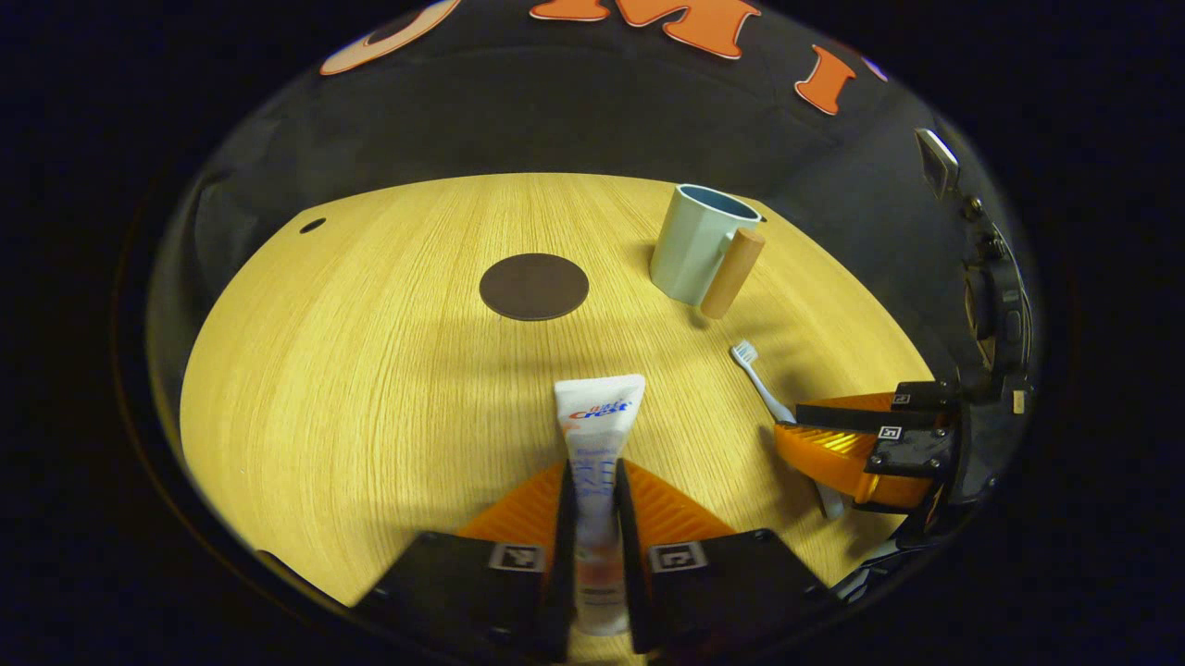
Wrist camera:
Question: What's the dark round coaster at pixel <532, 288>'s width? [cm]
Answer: About 9.9 cm.

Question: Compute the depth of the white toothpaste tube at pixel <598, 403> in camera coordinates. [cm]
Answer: About 16.7 cm.

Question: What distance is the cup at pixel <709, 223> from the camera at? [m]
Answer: About 0.206 m.

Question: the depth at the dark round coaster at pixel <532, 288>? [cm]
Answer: About 25.1 cm.

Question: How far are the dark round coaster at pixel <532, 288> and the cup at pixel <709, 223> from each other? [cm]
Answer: About 16.3 cm.

